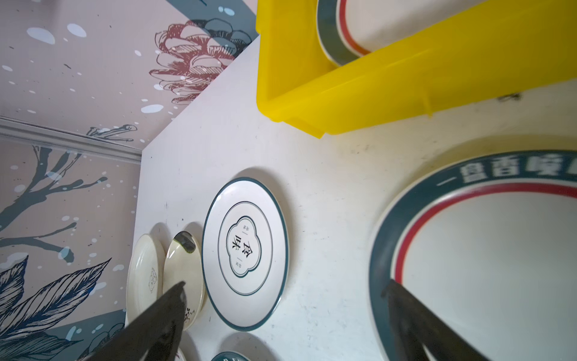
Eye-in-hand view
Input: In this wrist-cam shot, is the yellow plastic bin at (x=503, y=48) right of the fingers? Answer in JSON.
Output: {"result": true}
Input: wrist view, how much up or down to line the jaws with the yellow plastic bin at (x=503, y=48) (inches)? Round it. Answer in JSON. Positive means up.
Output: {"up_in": 4}
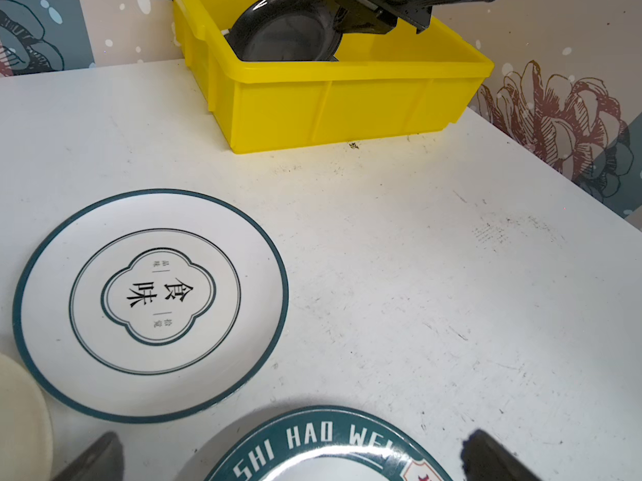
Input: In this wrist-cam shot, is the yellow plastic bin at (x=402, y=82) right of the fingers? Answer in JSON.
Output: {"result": true}
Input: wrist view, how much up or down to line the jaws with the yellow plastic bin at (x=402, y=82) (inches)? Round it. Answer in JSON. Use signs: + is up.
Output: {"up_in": 3}
